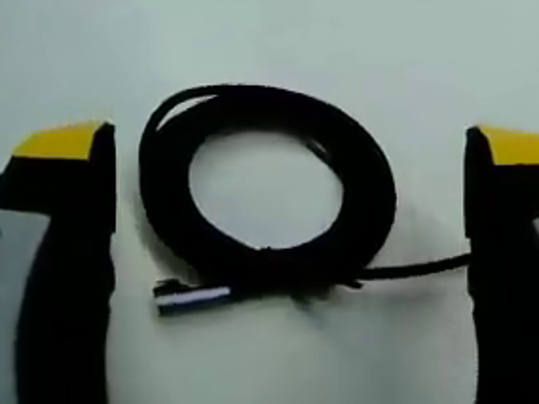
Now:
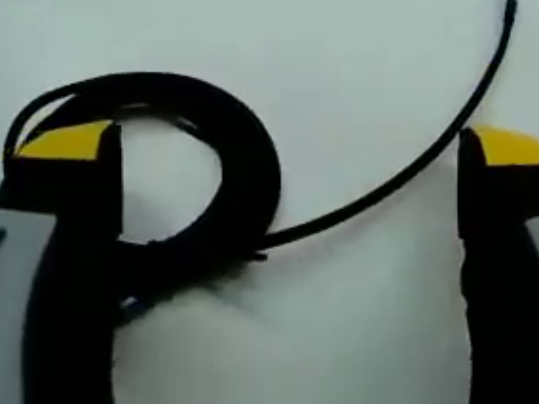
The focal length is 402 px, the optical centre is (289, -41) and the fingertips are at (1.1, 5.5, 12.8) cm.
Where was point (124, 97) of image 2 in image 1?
[263, 110]
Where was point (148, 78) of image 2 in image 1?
[290, 97]
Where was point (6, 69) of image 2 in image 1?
[139, 47]
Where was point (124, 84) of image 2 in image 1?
[265, 97]
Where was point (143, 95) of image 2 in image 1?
[281, 112]
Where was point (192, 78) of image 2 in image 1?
[330, 105]
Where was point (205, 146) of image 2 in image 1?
[331, 172]
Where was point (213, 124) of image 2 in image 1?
[342, 152]
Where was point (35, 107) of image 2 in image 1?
[178, 99]
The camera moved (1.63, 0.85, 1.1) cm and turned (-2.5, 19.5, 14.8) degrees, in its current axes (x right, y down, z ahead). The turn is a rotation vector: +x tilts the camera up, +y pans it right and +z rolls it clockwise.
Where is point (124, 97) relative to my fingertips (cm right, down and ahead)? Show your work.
Same point in image 1: (263, 110)
Lens distortion: too large to triangulate
Depth ≈ 14.7 cm
Right of the camera ≈ -6.7 cm
Down from the camera ≈ 5.7 cm
Offset = (right, down, depth) - fingertips = (-6.7, 5.7, 14.7) - (1.1, 5.5, 12.8) = (-7.8, 0.2, 1.9) cm
Is that point where the fingertips would close? no
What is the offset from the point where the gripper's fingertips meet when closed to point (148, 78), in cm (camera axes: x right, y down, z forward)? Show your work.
Same point in image 1: (290, 97)
Lens distortion: too large to triangulate
Depth ≈ 15.3 cm
Right of the camera ≈ -5.8 cm
Down from the camera ≈ 4.9 cm
Offset = (right, down, depth) - fingertips = (-5.8, 4.9, 15.3) - (1.1, 5.5, 12.8) = (-6.9, -0.6, 2.5) cm
Is that point where the fingertips would close? no
